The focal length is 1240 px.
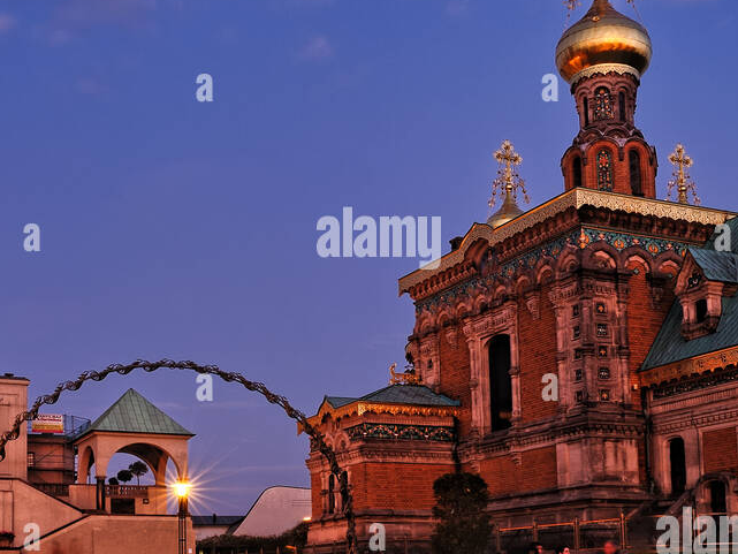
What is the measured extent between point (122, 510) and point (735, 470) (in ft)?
136

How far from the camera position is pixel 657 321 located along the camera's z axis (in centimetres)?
4421

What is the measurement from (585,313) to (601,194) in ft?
14.5

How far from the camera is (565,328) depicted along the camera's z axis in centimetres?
4336

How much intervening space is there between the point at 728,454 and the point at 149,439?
4175 cm

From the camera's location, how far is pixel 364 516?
153ft

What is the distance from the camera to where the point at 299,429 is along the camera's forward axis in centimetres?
3120

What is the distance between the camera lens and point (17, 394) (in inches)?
2670

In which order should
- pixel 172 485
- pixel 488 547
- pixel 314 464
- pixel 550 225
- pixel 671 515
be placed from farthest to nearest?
1. pixel 172 485
2. pixel 314 464
3. pixel 550 225
4. pixel 671 515
5. pixel 488 547

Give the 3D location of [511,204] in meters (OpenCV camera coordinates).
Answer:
(7.30, -3.70, 63.44)

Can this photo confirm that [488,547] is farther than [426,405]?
No

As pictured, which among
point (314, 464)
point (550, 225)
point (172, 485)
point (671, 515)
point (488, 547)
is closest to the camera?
point (488, 547)

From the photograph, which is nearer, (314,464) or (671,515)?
(671,515)

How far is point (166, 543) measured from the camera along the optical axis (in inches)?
2385

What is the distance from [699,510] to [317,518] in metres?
18.4

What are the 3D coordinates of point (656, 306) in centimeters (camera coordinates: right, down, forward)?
(1030, 107, 4435)

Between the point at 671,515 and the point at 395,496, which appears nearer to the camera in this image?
the point at 671,515

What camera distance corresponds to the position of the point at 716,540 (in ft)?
115

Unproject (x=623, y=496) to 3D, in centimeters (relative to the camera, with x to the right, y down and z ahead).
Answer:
(837, 723, 4069)

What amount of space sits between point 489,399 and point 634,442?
770 cm

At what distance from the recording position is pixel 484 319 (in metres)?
48.6

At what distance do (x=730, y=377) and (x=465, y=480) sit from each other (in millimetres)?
18168

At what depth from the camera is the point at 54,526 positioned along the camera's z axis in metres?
62.2
